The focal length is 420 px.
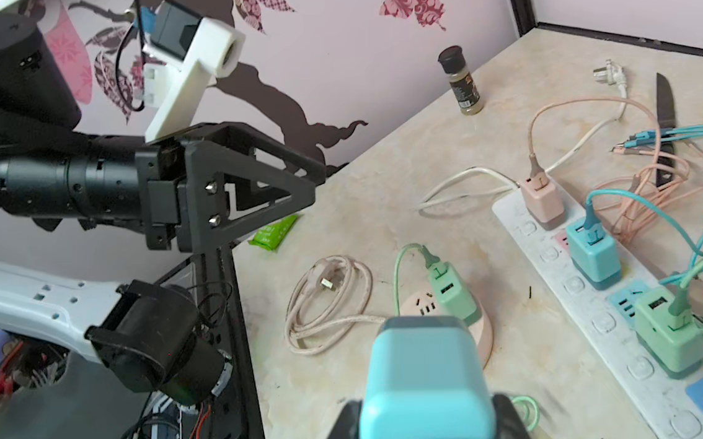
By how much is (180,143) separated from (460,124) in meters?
0.49

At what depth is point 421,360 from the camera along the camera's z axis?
0.09 m

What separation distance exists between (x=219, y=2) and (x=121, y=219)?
0.47 metres

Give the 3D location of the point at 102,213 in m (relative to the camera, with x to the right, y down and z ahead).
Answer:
(-0.164, -0.005, 0.323)

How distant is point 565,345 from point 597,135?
28.5 centimetres

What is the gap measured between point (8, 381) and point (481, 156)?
0.83 metres

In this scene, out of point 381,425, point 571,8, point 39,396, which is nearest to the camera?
point 381,425

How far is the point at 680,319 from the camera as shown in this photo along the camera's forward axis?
0.24 m

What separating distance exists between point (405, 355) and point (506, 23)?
2.968 feet

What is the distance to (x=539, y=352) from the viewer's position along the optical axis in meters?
0.36

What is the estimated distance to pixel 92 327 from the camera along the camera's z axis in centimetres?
46.9

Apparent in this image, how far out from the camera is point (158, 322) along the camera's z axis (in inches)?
18.87

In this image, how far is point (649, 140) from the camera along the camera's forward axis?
42.8cm

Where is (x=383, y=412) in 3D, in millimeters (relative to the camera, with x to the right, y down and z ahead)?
(7, 33, 80)

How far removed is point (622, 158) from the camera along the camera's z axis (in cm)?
44.8

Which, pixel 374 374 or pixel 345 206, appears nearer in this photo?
pixel 374 374

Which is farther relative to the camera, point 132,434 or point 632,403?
point 132,434

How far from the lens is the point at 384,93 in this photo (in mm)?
821

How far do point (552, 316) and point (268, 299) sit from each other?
15.58 inches

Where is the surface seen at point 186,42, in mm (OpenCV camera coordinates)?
(-103, -108, 287)

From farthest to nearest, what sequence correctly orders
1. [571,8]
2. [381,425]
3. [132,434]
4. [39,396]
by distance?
[39,396] > [571,8] > [132,434] > [381,425]

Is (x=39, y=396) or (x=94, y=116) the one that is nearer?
(x=94, y=116)

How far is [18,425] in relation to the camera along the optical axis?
731mm
